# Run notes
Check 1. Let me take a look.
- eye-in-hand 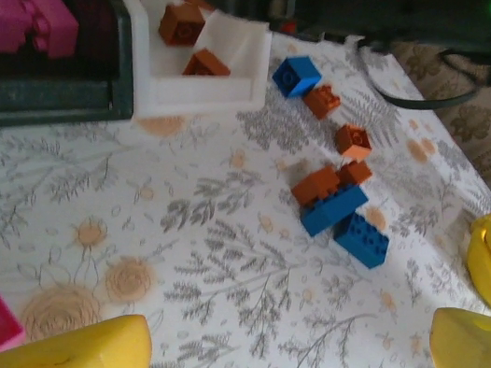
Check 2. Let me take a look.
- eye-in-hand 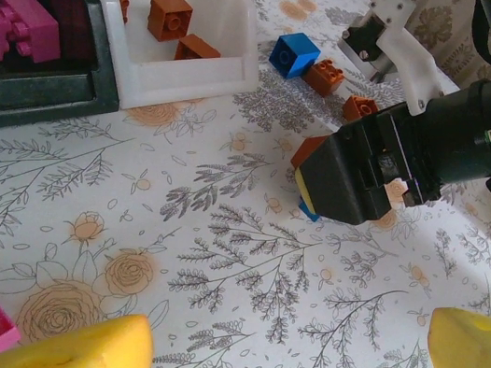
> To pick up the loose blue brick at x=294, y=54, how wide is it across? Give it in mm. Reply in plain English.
To grasp the loose blue brick at x=294, y=54, the gripper must open about 47 millimeters.
